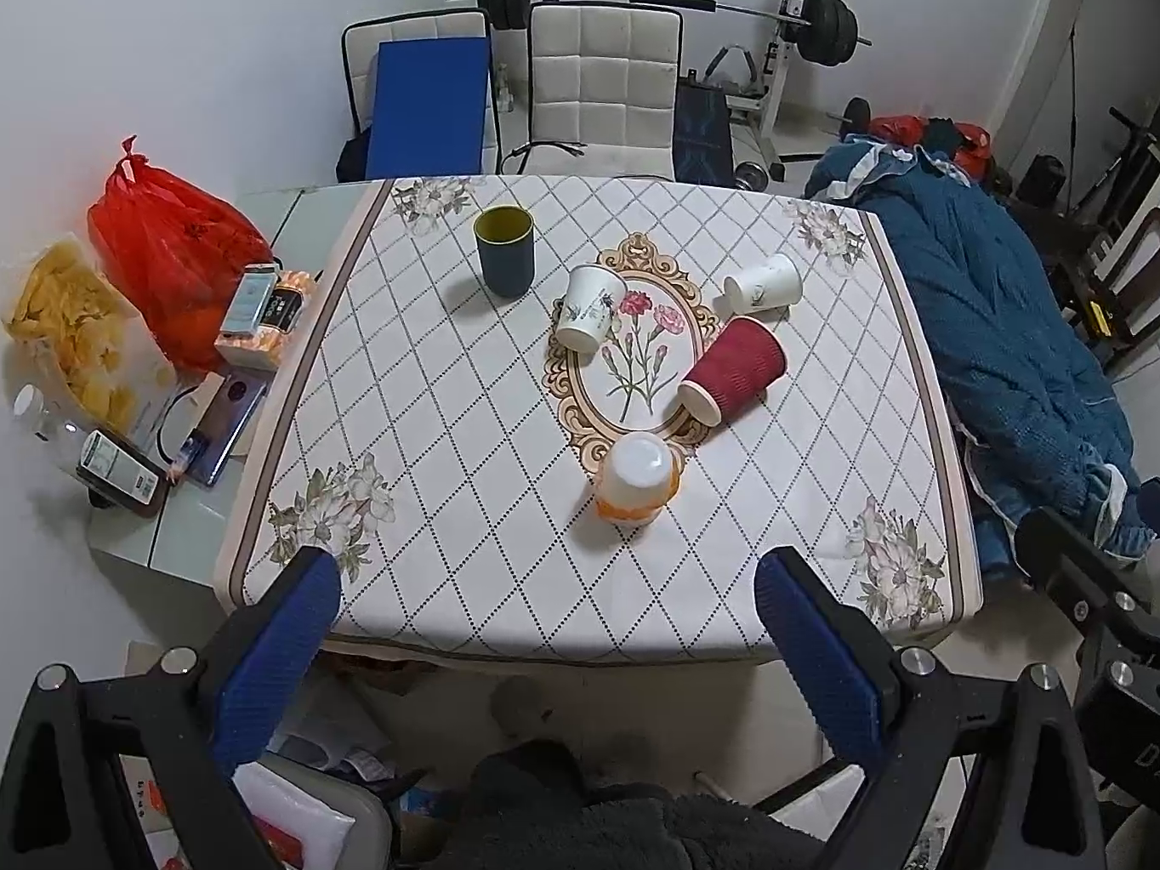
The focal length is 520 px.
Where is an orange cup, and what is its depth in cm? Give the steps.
Location: (637, 474)
Endpoints: (600, 465), (674, 495)
Size in pixels = √((674 − 600)² + (495 − 465)²) = 80 px
True size ≈ 7.3 cm
Distance = focal length × true size / size in pixels = 520 × 7.3 / 80 = 47.5 cm
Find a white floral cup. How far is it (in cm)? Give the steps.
Location: (588, 307)
Endpoints: (569, 350), (604, 267)
Size in pixels = √((604 − 569)² + (350 − 267)²) = 90 px
True size ≈ 10.4 cm
Distance = focal length × true size / size in pixels = 520 × 10.4 / 90 = 60.1 cm
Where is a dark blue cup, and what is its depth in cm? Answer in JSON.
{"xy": [505, 250], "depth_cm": 57.6}
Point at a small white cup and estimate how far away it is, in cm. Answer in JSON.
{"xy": [764, 281], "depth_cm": 58.6}
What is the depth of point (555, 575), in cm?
47.6
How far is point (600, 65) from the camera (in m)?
1.14
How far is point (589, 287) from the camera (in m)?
0.58
